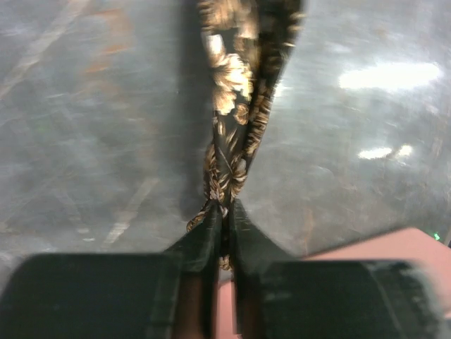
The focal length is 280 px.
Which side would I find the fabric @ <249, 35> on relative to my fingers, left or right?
right
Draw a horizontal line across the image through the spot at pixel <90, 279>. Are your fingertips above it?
yes
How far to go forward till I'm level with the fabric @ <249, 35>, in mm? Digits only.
35
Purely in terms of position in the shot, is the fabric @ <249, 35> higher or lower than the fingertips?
higher
